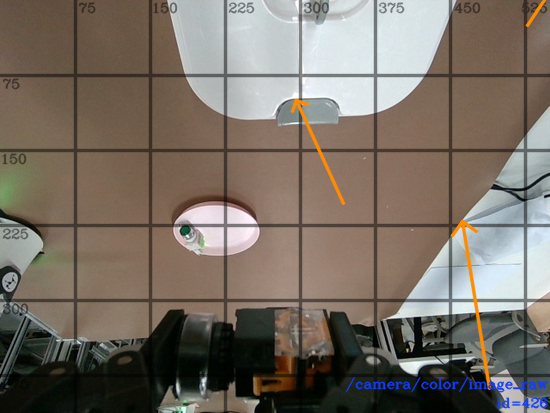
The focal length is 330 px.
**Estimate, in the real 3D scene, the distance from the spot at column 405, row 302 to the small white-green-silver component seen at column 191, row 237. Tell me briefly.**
Around 826 millimeters.

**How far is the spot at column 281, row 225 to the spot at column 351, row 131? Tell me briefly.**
~279 millimeters

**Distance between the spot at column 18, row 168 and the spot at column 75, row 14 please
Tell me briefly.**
Estimated: 307 millimeters.

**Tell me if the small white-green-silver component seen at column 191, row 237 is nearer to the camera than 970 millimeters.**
yes

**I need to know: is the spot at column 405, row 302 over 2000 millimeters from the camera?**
no

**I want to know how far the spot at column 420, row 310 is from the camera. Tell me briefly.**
The depth is 1241 millimeters.

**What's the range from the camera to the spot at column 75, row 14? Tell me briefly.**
Somewhere near 390 millimeters.

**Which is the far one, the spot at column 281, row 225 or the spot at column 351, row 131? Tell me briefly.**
The spot at column 281, row 225 is further.

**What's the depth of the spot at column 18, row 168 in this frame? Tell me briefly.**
Roughly 559 millimeters.

